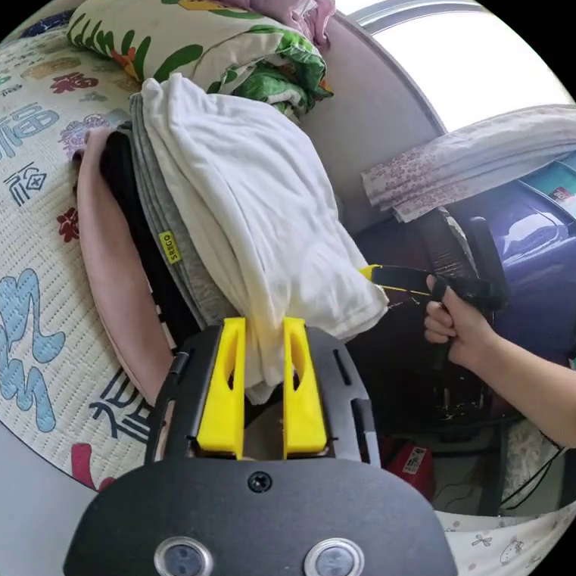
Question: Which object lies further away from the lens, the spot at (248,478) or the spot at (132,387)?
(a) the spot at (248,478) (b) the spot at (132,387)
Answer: (b)

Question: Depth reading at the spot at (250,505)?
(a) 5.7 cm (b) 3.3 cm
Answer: (b)

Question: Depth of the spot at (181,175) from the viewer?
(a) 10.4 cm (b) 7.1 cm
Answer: (a)

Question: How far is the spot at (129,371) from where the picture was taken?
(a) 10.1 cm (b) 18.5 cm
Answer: (a)

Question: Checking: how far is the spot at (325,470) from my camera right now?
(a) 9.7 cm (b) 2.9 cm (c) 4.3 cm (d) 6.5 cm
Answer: (c)

